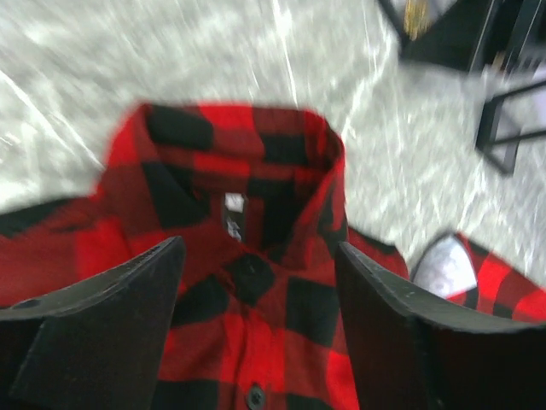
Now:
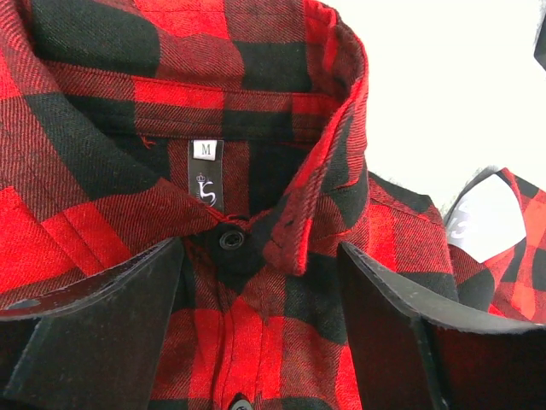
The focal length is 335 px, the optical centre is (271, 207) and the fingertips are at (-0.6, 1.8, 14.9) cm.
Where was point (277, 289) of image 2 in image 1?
[280, 307]
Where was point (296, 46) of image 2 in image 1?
[298, 137]
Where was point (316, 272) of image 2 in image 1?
[308, 295]
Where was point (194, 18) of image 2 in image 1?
[234, 119]
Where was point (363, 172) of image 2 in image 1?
[344, 222]
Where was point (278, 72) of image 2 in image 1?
[286, 153]
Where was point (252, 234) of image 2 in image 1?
[265, 261]
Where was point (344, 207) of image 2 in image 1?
[330, 245]
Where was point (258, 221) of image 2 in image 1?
[271, 252]
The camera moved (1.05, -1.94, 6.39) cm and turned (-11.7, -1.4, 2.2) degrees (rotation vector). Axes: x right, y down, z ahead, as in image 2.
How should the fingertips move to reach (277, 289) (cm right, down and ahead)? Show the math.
Match in image 1: (280, 307)
Lens distortion: small
With the camera's turn undone = (280, 307) rotated by (11.7, 1.4, -2.2) degrees = (290, 235)
Parallax in y = 235 - 289 = -54 px
Pixels from centre = 235 - 207 = 28 px
Depth = (focal length × move down - pixels from centre × move ahead) / parallax = (335 × (-1.94) - 28 × 6.39) / (-54) = (-649.9 - 178.92) / (-54) = -828.82 / (-54) = 15.3 cm
Right of the camera = (x - centre x) × depth / focal length = (277 - 271) × 15.3 / 335 = 0.3 cm
Down from the camera = (y - centre y) × depth / focal length = (289 - 207) × 15.3 / 335 = 3.7 cm
Offset = (right, down, depth) - fingertips = (0.3, 3.7, 15.3) - (-0.6, 1.8, 14.9) = (0.9, 1.9, 0.4) cm
Would the fingertips close on that exact spot? maybe
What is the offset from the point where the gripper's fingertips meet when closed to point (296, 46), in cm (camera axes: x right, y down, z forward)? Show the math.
Match in image 1: (298, 137)
Lens distortion: small, but the point shifts too little to triangulate reliably
Depth ≈ 14.5 cm
Right of the camera = (x - centre x) × depth / focal length = (296 - 271) × 14.5 / 335 = 1.1 cm
Down from the camera = (y - centre y) × depth / focal length = (46 - 207) × 14.5 / 335 = -7.0 cm
Offset = (right, down, depth) - fingertips = (1.1, -7.0, 14.5) - (-0.6, 1.8, 14.9) = (1.7, -8.8, -0.4) cm
Would the fingertips close on that exact spot? no
